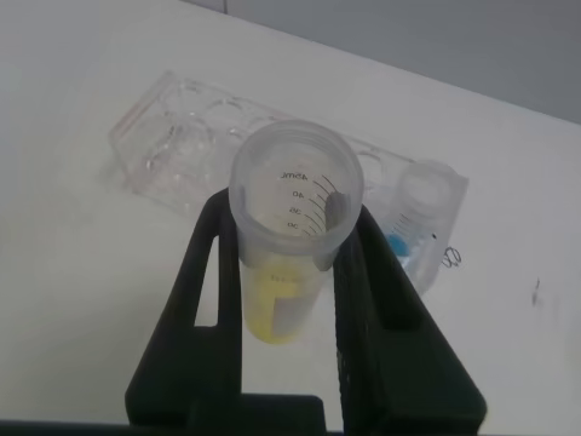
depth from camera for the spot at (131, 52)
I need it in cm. 43.4
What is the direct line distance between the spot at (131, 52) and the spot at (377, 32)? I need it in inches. 10.6
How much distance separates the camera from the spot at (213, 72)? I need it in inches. 16.6
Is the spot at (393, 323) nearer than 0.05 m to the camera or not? no
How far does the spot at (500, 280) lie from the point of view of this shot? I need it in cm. 31.1
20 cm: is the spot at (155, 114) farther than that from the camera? yes
